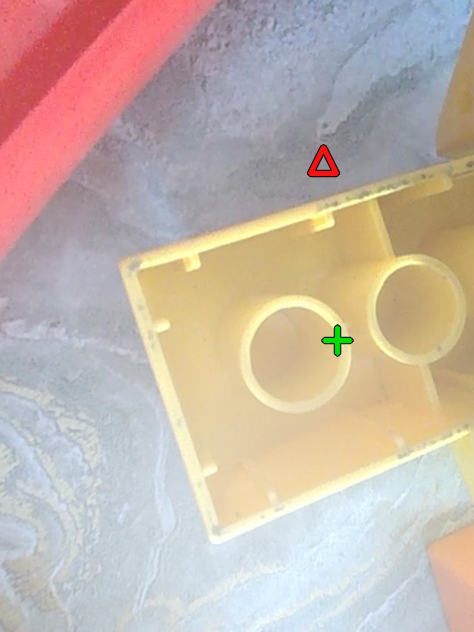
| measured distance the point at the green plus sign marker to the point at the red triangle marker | 0.034 m |
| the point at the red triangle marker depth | 0.089 m |
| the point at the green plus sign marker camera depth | 0.070 m |
